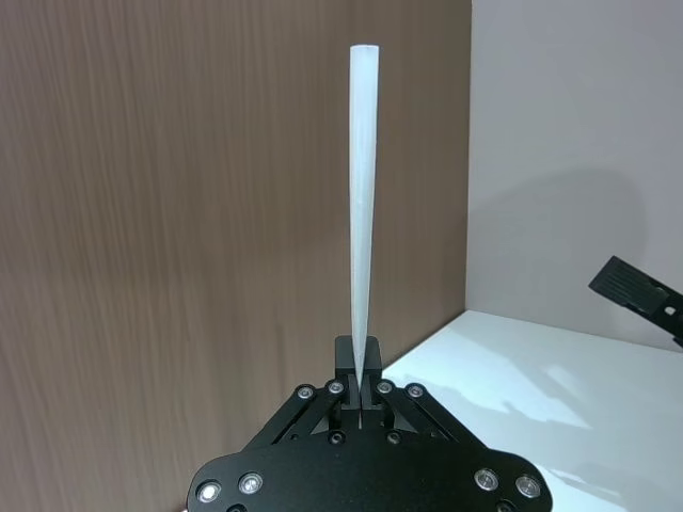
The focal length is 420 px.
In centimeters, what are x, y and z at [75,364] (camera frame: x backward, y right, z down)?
(-27.4, -17.5, 6.8)

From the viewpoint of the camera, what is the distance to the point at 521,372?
57.0cm

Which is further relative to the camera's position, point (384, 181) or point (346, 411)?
point (384, 181)

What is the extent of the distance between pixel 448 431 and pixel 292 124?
1.077 feet

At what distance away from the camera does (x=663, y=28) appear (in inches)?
20.28

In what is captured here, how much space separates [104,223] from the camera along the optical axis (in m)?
0.27

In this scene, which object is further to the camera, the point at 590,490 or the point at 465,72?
the point at 465,72

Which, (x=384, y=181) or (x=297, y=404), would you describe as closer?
(x=297, y=404)

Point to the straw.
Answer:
(362, 212)

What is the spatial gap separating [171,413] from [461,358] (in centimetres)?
42.2

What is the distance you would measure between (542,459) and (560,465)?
0.053 ft

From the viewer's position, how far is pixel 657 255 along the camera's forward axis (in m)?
0.58

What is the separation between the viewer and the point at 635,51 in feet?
1.76

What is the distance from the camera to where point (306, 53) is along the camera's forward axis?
388 mm

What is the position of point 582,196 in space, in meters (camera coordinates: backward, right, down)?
(-0.619, 0.356, -0.096)

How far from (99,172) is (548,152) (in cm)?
60.2

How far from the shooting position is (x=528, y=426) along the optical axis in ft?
1.51

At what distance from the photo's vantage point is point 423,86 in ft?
1.82
